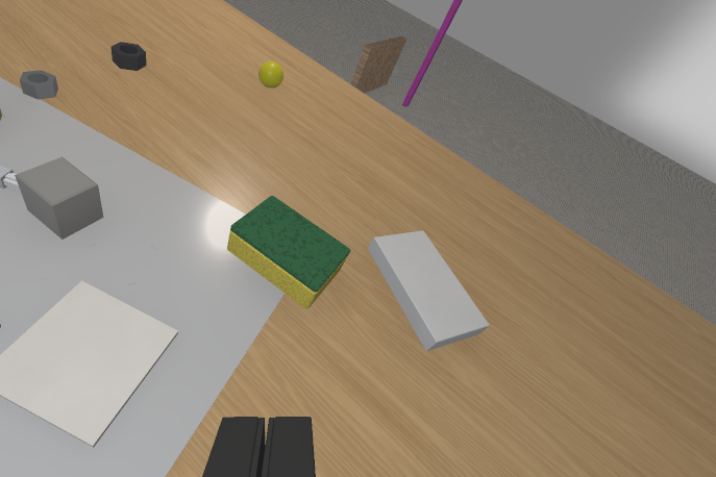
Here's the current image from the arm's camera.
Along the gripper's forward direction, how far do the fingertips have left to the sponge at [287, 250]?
24.7 cm.

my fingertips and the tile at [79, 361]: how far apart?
22.8 cm.

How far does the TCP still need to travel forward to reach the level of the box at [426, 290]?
26.9 cm.

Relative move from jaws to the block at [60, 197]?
Left: 18.8 cm, up: 2.6 cm and forward: 22.3 cm.

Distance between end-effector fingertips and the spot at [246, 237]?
25.2 cm.

